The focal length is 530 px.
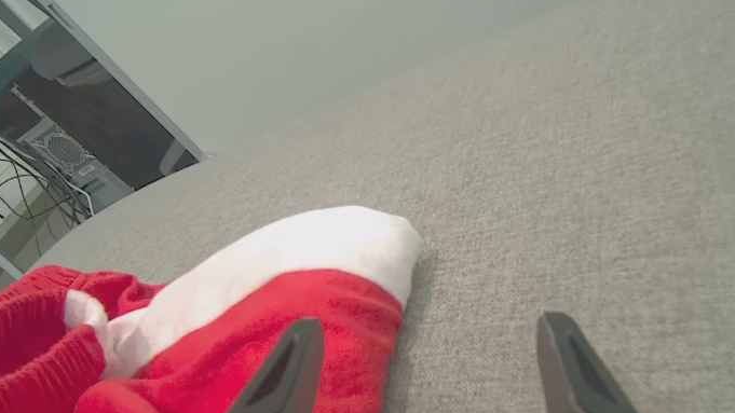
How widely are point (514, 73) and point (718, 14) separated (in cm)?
9.1

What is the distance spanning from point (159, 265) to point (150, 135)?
3.069ft

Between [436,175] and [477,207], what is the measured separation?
0.039m

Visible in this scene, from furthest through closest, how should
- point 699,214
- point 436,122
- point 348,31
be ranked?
point 348,31 > point 436,122 > point 699,214

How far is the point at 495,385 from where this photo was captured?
0.131 m

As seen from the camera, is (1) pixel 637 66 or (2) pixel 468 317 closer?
(2) pixel 468 317

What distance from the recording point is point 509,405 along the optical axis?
124 millimetres

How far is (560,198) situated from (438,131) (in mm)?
101

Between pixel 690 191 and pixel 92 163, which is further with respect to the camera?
pixel 92 163

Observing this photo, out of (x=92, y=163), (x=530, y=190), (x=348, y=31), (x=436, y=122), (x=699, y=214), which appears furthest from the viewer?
(x=92, y=163)

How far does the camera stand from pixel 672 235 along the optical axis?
133mm

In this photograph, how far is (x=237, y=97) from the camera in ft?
2.221

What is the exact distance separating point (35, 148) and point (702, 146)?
1173 millimetres

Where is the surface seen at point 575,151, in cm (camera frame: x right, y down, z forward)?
(7.5, -2.0, 18.6)

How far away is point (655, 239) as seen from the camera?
0.443 ft

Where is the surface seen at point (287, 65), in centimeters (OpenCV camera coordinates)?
(-9.0, -16.1, 62.9)

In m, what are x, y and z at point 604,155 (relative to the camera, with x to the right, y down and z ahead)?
(0.081, -0.017, 0.175)

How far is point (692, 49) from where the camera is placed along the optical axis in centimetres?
19.4

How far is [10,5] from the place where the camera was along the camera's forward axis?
1.126 m

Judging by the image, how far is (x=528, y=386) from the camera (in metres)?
0.125

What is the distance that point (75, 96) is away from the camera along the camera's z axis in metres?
1.084
